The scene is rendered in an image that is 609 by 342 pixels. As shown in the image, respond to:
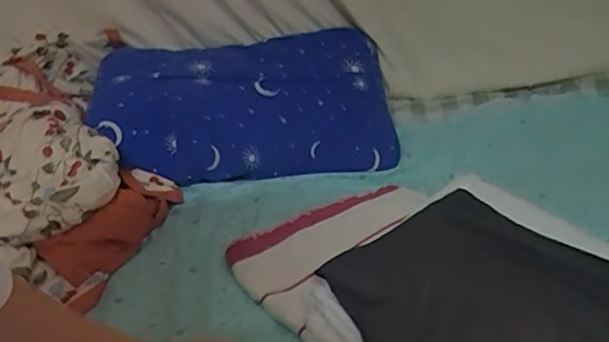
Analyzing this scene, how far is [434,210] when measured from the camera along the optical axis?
85.7 cm

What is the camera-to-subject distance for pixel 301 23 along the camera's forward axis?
1.405m

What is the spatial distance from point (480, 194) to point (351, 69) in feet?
1.523

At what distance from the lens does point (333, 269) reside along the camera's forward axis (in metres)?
0.720

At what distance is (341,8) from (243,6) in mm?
237

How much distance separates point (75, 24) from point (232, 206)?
636 millimetres

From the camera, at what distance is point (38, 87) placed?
1.121 metres

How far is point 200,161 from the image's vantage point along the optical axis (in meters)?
1.051

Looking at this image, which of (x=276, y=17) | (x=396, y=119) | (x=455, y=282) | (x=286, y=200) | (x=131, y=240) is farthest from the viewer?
(x=276, y=17)

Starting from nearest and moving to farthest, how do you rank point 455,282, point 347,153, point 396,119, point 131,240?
point 455,282
point 131,240
point 347,153
point 396,119

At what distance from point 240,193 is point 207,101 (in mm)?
197

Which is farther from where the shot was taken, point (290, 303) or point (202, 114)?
point (202, 114)

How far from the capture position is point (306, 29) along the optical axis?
141.1cm

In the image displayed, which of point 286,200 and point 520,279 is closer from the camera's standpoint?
point 520,279

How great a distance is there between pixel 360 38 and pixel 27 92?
73.5cm

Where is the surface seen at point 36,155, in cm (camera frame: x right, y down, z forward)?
(-43.3, -2.4, 90.0)

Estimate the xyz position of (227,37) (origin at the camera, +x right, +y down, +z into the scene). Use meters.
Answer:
(-0.183, -0.318, 1.333)

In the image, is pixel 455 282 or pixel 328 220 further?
pixel 328 220

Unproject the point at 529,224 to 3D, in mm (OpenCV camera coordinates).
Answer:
(326, 77, 808)

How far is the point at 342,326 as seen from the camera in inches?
26.77

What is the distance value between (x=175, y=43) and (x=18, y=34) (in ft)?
1.127

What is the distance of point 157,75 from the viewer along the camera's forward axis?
109.9 centimetres

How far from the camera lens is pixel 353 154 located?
1.108 m
